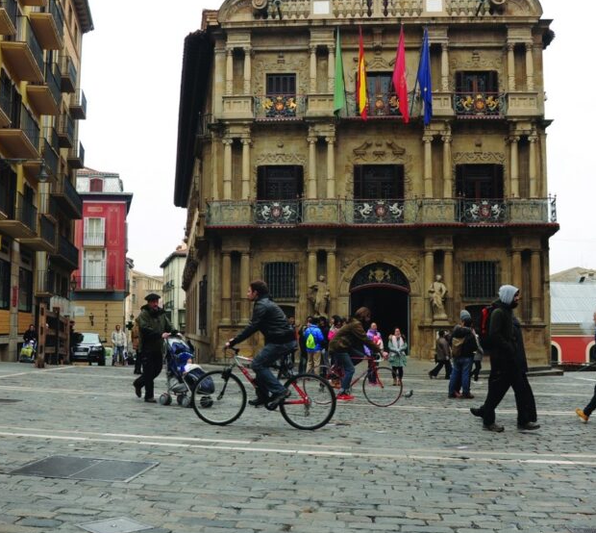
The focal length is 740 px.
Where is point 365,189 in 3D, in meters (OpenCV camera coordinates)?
(2.79, -3.19, 30.75)

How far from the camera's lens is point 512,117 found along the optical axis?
30.1 m

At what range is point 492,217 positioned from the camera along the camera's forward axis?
2999 centimetres

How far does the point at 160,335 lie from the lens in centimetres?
1200

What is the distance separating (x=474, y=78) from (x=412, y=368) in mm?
12649

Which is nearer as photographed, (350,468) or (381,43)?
(350,468)

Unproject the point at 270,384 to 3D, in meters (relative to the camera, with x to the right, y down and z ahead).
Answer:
(-0.35, 1.50, 9.43)

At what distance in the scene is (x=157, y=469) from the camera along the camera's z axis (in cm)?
657

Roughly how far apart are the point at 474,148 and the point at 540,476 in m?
25.4

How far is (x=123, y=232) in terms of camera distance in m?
75.2

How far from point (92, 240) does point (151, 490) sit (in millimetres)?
71399

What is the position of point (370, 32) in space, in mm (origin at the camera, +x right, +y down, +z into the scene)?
(3014, -9729, 31045)

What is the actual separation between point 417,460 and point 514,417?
4.75 meters

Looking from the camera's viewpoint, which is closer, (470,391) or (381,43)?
(470,391)

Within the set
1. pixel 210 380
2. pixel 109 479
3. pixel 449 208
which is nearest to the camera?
pixel 109 479

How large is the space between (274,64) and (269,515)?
91.3 feet

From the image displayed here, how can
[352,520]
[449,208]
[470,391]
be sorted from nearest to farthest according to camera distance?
1. [352,520]
2. [470,391]
3. [449,208]

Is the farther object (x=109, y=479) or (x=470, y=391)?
(x=470, y=391)

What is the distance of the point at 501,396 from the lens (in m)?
9.93

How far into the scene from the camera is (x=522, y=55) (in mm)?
30860

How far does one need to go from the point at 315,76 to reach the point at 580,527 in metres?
27.4

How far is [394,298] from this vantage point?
102 feet

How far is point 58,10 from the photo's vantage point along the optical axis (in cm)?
3390
